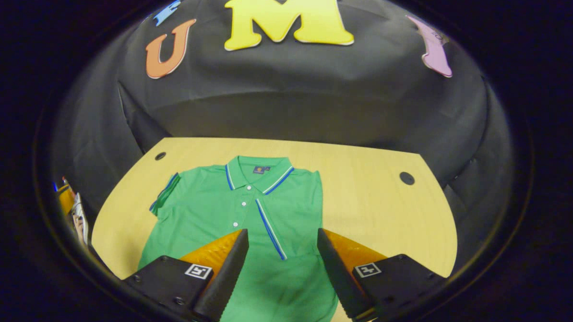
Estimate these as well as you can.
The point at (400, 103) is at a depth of 33.7 centimetres.
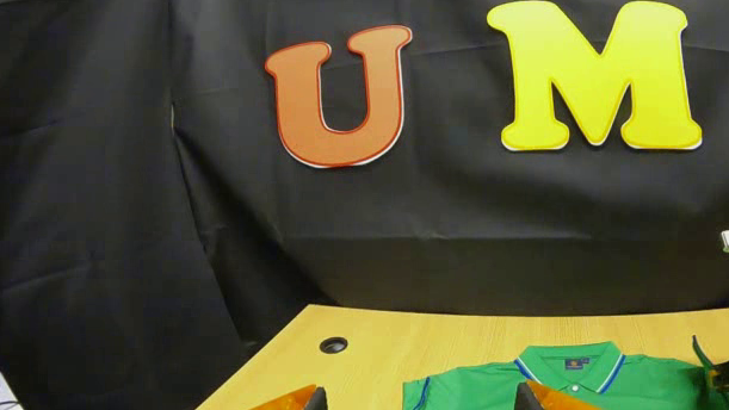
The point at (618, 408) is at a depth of 34.3 centimetres.
